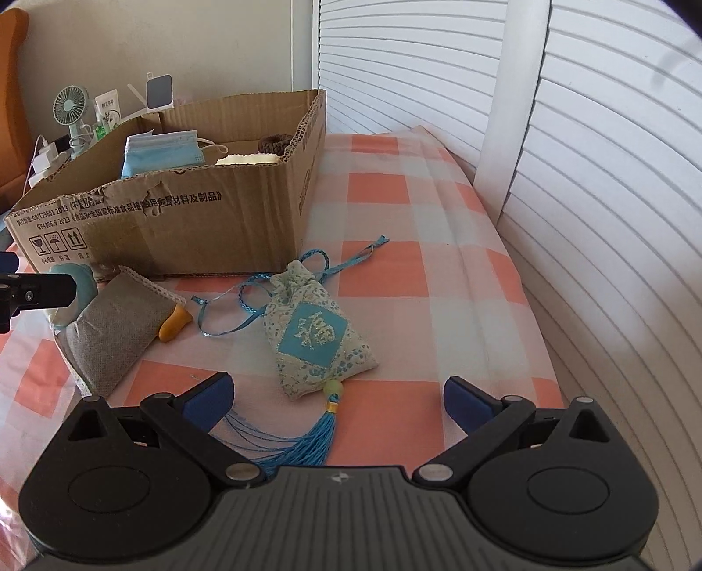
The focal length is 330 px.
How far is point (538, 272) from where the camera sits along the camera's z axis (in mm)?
274

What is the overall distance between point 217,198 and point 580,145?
0.866ft

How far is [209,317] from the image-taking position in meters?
0.183

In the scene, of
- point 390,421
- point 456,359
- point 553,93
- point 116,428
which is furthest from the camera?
point 553,93

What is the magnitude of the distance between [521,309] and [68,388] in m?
0.287

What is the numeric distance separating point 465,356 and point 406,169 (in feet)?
0.732

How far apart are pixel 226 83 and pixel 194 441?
38.96 inches

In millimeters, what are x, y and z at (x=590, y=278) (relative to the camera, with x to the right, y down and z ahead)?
(207, -19, 215)

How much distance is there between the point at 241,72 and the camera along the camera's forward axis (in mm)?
742

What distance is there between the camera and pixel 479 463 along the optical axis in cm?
6.4

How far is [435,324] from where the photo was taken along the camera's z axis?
17.8 cm

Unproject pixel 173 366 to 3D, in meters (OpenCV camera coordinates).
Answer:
(-0.092, 0.036, 0.160)

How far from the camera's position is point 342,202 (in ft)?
0.872

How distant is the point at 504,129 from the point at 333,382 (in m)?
0.276

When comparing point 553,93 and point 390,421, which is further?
point 553,93

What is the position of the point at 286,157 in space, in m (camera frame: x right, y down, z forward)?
(-0.028, -0.073, 0.154)

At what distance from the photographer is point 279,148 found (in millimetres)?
286

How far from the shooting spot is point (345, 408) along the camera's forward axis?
0.145 metres

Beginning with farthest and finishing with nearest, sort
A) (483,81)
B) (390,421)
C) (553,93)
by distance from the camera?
1. (483,81)
2. (553,93)
3. (390,421)

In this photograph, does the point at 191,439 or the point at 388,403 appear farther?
the point at 388,403

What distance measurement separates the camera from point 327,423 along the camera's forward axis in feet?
0.441

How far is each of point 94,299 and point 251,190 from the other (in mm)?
122

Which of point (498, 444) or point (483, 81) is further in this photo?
point (483, 81)
